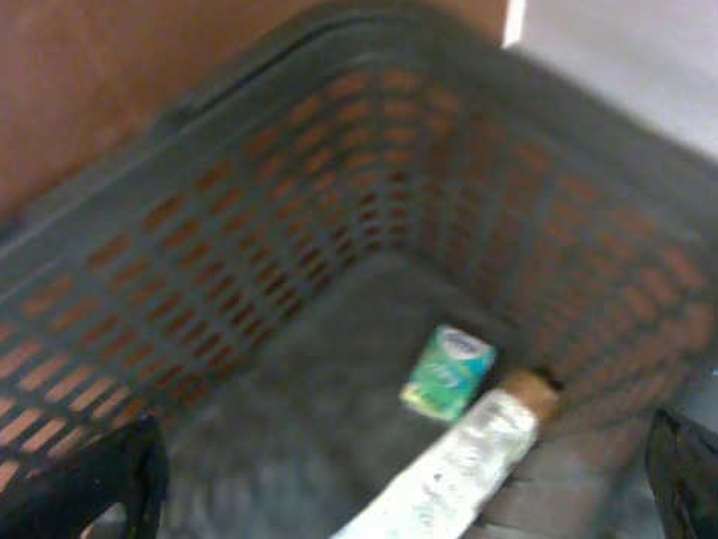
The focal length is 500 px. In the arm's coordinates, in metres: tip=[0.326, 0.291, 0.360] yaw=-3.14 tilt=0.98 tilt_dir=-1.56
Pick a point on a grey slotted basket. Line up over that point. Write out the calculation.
Grey slotted basket: pixel (387, 189)
Spot straight below the gripper: (413, 518)
Gap right in the image ≈ -0.023 m
Gap up in the image ≈ 0.244 m
Image right, in the arm's axes = (cos(yaw), sin(yaw)) = (cos(-3.14), sin(-3.14)) = (-1.000, -0.002)
Image up, in the arm's axes = (-sin(yaw), cos(yaw)) = (0.002, -1.000)
Move = gap right × image right + gap up × image up = -0.023 × (-1.000, -0.002) + 0.244 × (0.002, -1.000) = (0.023, -0.244) m
Target = tip + move = (0.326, 0.291) + (0.023, -0.244) = (0.349, 0.047) m
Length of the move = √(0.023² + (-0.244)²) = 0.245 m
Lined up before the move (within 0.02 m)? 0.245 ≥ 0.02, so no
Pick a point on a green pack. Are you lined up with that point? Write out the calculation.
Green pack: pixel (455, 364)
Spot straight below the gripper: (413, 518)
Gap right in the image ≈ 0.034 m
Gap up in the image ≈ 0.116 m
Image right, in the arm's axes = (cos(yaw), sin(yaw)) = (cos(-3.14), sin(-3.14)) = (-1.000, -0.002)
Image up, in the arm's axes = (-sin(yaw), cos(yaw)) = (0.002, -1.000)
Move = gap right × image right + gap up × image up = 0.034 × (-1.000, -0.002) + 0.116 × (0.002, -1.000) = (-0.034, -0.116) m
Target = tip + move = (0.326, 0.291) + (-0.034, -0.116) = (0.292, 0.175) m
Length of the move = √((-0.034)² + (-0.116)²) = 0.121 m
Lined up (within 0.02 m)? 0.121 ≥ 0.02, so no
